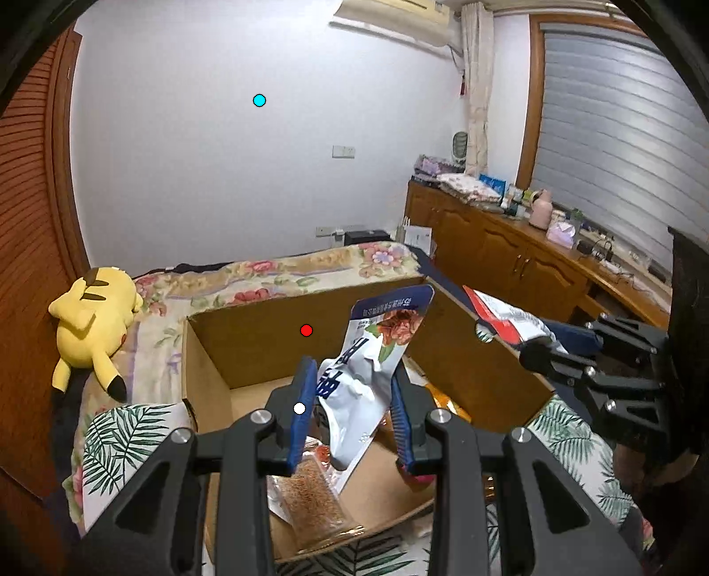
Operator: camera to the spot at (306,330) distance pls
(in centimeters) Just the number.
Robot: 32
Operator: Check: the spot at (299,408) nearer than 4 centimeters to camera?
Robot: no
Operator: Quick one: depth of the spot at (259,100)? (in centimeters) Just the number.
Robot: 131
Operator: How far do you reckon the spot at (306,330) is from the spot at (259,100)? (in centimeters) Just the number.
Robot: 168
